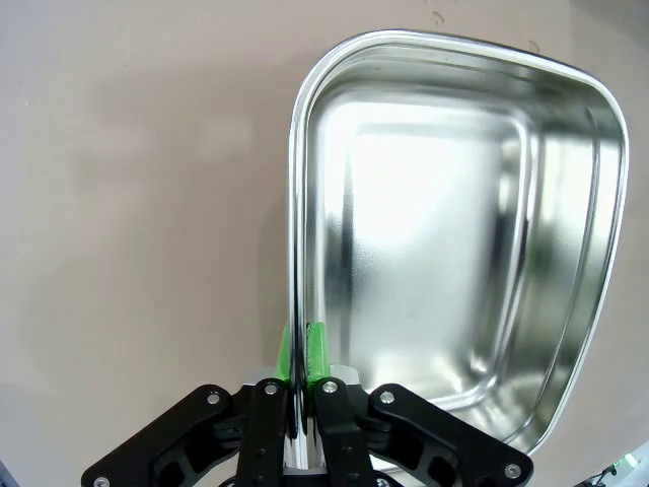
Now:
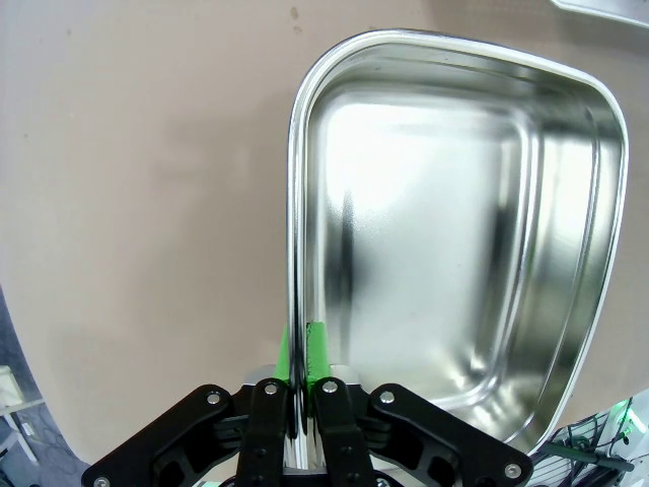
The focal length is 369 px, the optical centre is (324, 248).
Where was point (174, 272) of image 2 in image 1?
[197, 372]
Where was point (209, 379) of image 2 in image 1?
hidden
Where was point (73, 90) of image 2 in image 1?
[31, 62]
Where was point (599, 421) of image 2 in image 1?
hidden
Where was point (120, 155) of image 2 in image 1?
[106, 185]
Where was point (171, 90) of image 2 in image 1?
[210, 79]
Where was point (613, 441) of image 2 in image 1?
[603, 473]
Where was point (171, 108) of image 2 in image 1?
[208, 110]
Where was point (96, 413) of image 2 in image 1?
out of view
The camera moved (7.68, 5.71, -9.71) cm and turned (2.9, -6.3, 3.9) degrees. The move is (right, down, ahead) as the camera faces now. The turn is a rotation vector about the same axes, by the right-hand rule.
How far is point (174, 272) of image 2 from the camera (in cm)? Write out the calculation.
Match in image 1: (197, 372)
Lens distortion: too large to triangulate
Depth by eye ≈ 27.3 cm
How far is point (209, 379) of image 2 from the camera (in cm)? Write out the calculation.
Match in image 1: hidden, so can't triangulate
Depth by eye ≈ 30.1 cm
